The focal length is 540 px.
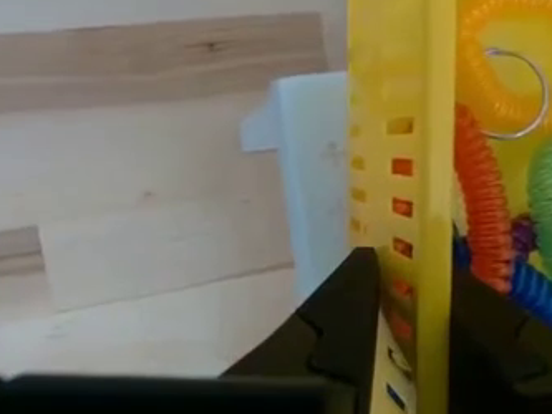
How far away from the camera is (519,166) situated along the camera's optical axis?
0.491 feet

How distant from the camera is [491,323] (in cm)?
7.0

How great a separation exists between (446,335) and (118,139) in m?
0.226

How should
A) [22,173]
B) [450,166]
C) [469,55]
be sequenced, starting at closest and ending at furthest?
[450,166]
[469,55]
[22,173]

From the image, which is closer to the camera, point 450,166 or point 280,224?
point 450,166

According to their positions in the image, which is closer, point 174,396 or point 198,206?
point 174,396

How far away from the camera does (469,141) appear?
123mm

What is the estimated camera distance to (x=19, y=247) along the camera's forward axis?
0.889 ft

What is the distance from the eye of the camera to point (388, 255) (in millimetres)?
98

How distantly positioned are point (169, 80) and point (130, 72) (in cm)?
1.9

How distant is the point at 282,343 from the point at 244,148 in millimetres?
222

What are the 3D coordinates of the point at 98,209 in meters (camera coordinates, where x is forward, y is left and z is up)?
(0.276, 0.085, -0.001)

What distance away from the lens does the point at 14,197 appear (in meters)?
0.269

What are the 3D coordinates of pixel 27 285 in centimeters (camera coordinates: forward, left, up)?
(27.3, 11.6, -3.7)

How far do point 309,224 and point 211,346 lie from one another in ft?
0.526

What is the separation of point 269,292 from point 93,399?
25.8 cm

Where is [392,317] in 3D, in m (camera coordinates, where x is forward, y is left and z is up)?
(0.095, -0.021, -0.019)

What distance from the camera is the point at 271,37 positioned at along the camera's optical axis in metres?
0.283

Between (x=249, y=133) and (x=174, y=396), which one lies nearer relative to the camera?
(x=174, y=396)

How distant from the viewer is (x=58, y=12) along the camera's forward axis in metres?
0.265

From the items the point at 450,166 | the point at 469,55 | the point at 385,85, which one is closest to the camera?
the point at 450,166

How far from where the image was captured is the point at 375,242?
0.350 feet

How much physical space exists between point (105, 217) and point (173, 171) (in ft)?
0.129
